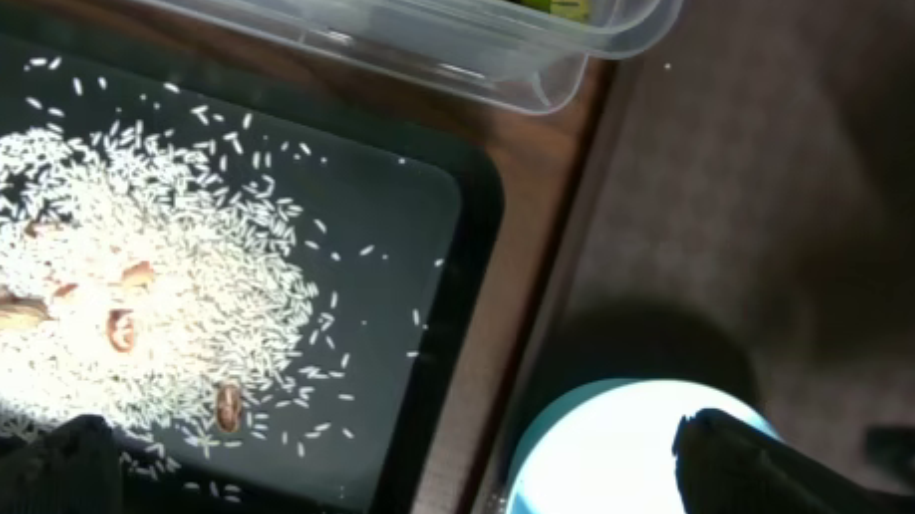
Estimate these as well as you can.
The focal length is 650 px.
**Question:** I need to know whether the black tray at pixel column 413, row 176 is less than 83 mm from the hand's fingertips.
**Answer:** No

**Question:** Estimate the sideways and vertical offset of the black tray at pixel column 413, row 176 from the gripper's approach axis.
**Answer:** 9 mm to the right and 37 mm down

